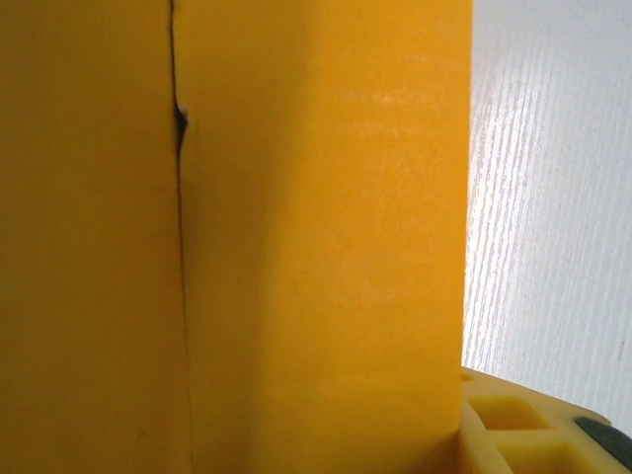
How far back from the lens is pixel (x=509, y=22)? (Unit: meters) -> ~0.15 m.
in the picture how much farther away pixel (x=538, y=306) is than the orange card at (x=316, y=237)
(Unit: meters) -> ~0.11 m.
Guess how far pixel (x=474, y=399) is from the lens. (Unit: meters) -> ~0.07 m.
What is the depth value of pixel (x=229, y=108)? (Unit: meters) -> ~0.05 m.
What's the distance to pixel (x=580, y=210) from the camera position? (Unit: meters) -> ~0.16 m.
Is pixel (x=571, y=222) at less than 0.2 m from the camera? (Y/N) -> Y.
